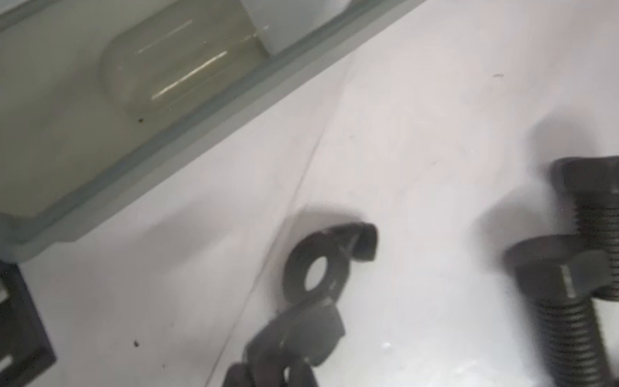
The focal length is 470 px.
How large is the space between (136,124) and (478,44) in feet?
0.388

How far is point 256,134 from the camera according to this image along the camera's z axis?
0.475ft

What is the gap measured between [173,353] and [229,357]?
0.015 m

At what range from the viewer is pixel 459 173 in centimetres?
16.0

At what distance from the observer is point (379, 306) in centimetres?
15.0

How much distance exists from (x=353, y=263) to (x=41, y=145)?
96 millimetres

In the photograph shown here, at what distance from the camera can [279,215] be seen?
0.145 meters

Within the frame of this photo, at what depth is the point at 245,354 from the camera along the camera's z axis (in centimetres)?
10.8

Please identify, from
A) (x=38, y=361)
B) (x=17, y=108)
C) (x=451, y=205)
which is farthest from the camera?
(x=451, y=205)

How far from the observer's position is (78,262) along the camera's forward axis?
13.0 cm

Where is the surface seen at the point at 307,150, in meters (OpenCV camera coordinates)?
(-0.001, -0.013, 0.149)

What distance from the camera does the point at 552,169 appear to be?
0.168 meters

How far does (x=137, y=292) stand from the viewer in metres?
0.133

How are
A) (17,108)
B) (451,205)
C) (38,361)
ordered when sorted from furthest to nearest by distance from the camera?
(451,205), (17,108), (38,361)

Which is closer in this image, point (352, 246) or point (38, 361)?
point (38, 361)

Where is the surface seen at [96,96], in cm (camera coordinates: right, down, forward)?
(-6.3, -2.7, 13.2)

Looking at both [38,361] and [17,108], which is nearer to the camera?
[38,361]

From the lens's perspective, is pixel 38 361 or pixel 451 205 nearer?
pixel 38 361

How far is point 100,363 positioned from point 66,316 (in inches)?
0.58

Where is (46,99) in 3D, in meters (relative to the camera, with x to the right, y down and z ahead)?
(-0.076, -0.025, 0.129)

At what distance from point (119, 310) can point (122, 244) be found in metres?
0.016

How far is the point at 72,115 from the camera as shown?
0.130m

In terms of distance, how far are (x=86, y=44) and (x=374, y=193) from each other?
0.097 meters
